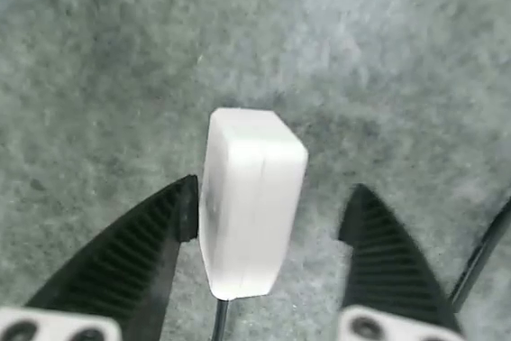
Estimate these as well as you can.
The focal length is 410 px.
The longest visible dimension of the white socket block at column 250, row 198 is 5.8 centimetres.
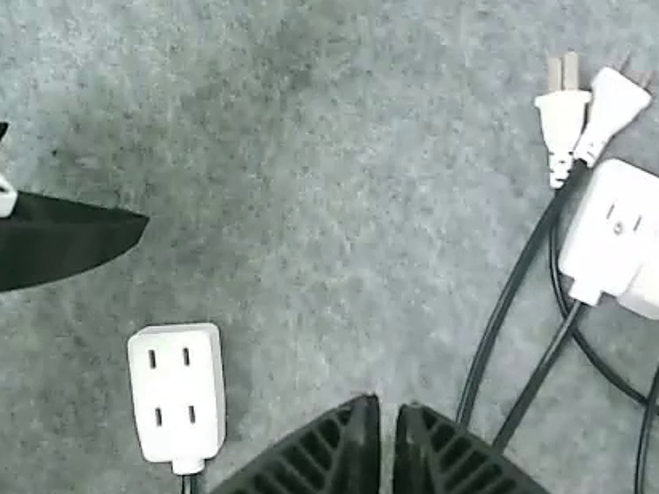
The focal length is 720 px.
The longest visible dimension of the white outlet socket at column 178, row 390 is 6.0 centimetres.
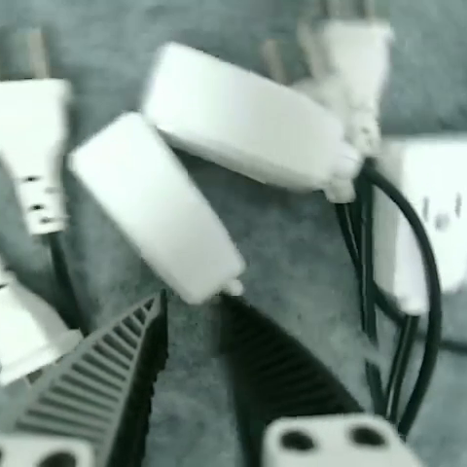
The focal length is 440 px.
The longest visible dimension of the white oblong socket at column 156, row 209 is 4.7 centimetres.
